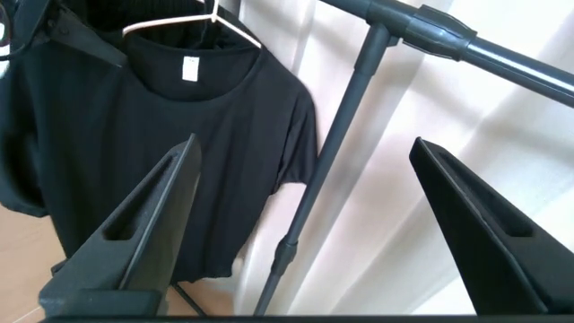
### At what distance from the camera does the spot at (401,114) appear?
Relative to the camera, the spot at (401,114) sits at a depth of 47.3 centimetres.

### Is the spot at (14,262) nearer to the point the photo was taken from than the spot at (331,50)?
Nope.

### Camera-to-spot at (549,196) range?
The spot at (549,196) has a depth from the camera of 41.3 centimetres.

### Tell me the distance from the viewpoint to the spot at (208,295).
The camera is separated from the spot at (208,295) by 113.3 centimetres.

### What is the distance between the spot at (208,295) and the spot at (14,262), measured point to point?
distance from the spot at (208,295) to the spot at (14,262) is roughly 67.2 centimetres

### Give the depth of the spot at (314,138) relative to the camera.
Along the camera's viewing axis, the spot at (314,138) is 57.0 centimetres out.

